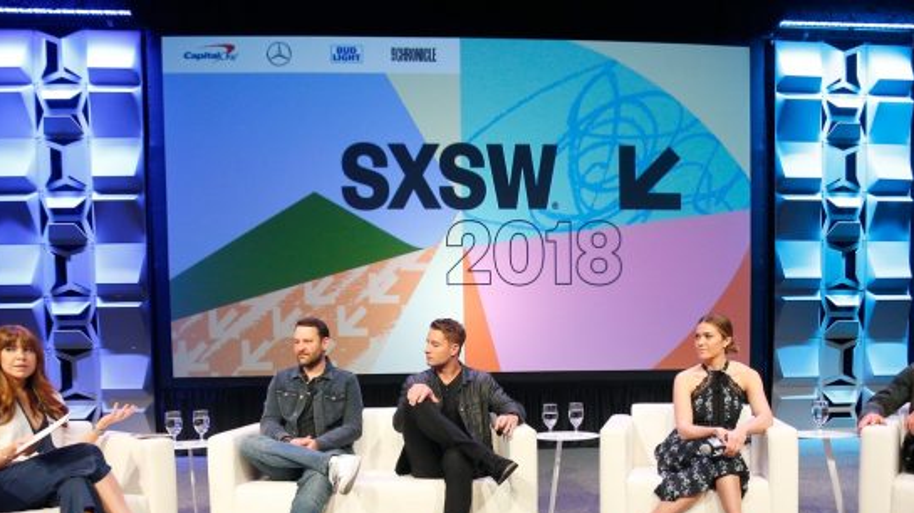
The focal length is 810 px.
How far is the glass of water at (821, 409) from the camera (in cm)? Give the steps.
Endpoints: (820, 394), (821, 429)
True size ~ 16.2 cm
Size in the image = sqrt((821 - 820)**2 + (429 - 394)**2) = 35 px
Depth = focal length * true size / size in the image = 810 * 16.2 / 35 = 374.9 cm
